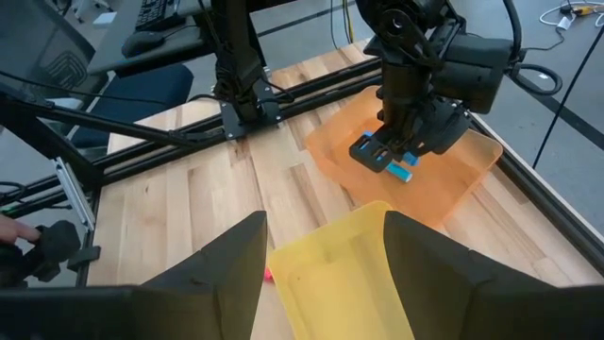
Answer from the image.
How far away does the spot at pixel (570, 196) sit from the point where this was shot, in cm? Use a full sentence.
From where the picture was taken, the spot at pixel (570, 196) is about 125.7 cm away.
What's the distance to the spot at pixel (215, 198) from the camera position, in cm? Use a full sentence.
The camera is separated from the spot at pixel (215, 198) by 57.5 cm.
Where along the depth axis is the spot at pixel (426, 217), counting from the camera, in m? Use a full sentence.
The spot at pixel (426, 217) lies at roughly 0.468 m from the camera.
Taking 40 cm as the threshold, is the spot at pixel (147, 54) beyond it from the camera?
yes
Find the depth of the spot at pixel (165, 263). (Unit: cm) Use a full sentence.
Along the camera's viewing axis, the spot at pixel (165, 263) is 51.5 cm out.
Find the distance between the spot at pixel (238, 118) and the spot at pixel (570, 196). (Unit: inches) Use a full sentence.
The spot at pixel (238, 118) and the spot at pixel (570, 196) are 55.7 in apart.
